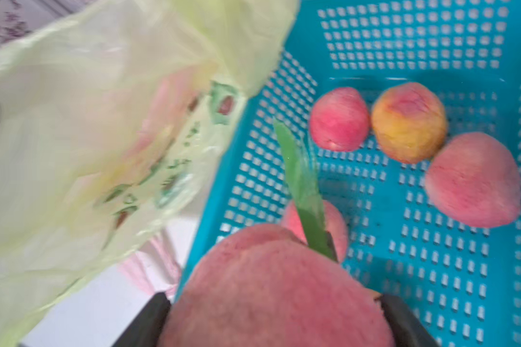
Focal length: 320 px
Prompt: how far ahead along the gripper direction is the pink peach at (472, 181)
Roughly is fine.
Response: 14 centimetres

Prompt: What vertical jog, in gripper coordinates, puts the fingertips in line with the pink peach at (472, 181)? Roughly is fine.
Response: 5 centimetres down

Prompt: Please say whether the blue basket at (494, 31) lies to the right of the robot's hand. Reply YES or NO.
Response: YES

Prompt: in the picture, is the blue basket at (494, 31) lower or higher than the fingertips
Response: higher

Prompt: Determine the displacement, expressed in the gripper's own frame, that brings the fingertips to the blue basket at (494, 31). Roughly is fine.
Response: 20 centimetres to the right, 3 centimetres up, 23 centimetres forward

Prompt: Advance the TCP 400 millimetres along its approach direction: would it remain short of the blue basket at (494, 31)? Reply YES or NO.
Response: NO

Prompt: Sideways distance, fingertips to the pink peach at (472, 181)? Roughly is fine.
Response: 15 centimetres to the right

